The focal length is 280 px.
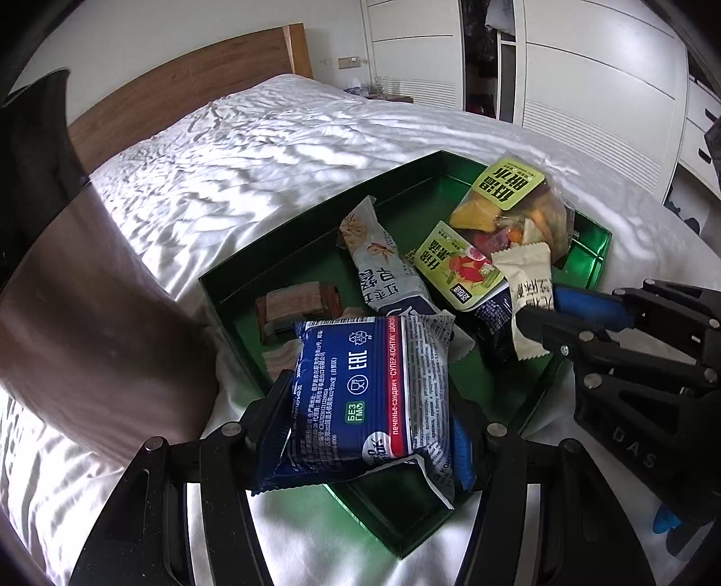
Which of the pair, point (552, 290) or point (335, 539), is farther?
point (552, 290)

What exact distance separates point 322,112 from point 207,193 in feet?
1.694

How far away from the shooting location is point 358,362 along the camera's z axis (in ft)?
0.323

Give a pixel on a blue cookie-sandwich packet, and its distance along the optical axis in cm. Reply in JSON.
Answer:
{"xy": [360, 396], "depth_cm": 9.1}

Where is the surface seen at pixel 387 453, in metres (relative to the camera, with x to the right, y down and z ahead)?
(0.008, 0.049, 0.080)

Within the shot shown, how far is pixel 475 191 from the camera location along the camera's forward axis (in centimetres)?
16.5

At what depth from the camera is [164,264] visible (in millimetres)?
244

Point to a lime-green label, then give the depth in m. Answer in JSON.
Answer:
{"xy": [518, 203], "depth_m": 0.140}

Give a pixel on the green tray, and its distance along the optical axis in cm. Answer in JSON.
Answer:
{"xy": [279, 234], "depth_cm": 21.6}

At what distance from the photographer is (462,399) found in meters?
0.093

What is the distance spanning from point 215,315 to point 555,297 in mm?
207

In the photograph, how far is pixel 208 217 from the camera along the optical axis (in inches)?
11.41

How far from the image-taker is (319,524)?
98 mm

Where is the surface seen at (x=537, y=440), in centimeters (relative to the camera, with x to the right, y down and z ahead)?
(9.4, 7.3, 11.2)

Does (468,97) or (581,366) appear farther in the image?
(468,97)

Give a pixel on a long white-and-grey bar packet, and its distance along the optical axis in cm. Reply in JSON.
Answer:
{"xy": [388, 265], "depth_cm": 17.9}

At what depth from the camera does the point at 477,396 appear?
141 millimetres

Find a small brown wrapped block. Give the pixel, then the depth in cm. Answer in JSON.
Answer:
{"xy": [297, 306], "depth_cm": 18.0}

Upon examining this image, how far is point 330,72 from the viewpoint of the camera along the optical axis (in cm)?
128.7

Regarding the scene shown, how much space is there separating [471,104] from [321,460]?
1.842 meters

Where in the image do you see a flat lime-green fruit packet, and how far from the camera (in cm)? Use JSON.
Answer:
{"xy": [454, 270], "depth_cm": 18.0}

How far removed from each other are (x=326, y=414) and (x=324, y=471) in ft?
0.071

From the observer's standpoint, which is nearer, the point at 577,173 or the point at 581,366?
the point at 581,366
